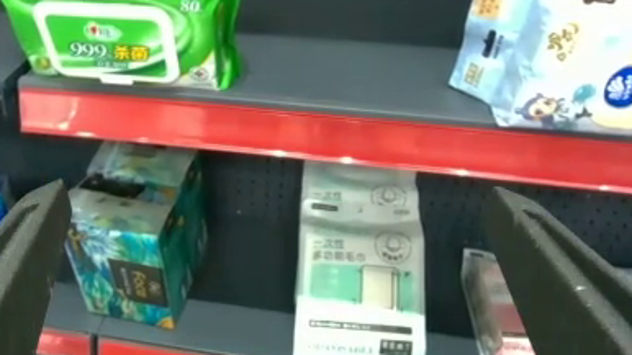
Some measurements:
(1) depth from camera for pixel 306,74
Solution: 525 mm
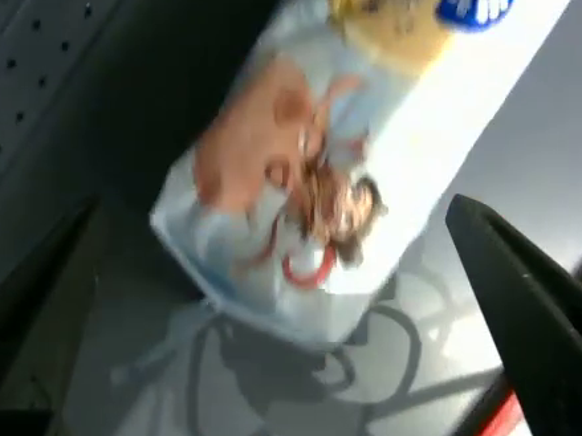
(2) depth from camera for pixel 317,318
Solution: 126 mm
